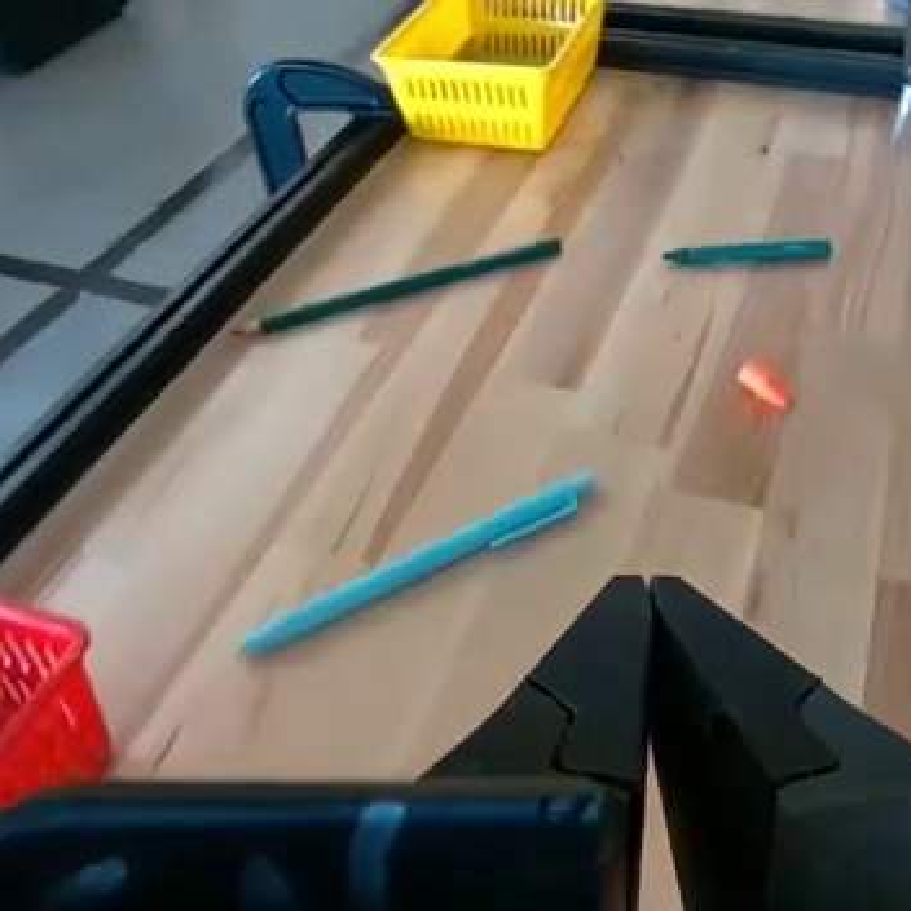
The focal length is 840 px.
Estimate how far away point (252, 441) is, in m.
0.363
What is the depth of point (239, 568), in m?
0.319
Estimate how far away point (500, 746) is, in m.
0.063
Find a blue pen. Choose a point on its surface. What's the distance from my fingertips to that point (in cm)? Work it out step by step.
Where the fingertips would meet: pixel (660, 619), depth ≈ 11.0 cm
Blue pen: pixel (544, 508), depth ≈ 32.8 cm
Ahead = object depth - fingertip depth = 32.8 - 11.0 = 21.8 cm
Right of the fingertips ≈ -2.5 cm
Down from the fingertips ≈ -0.5 cm
Distance = √(ahead² + right² + down²) = √(21.8² + (-2.5)² + (-0.5)²) = 21.9 cm
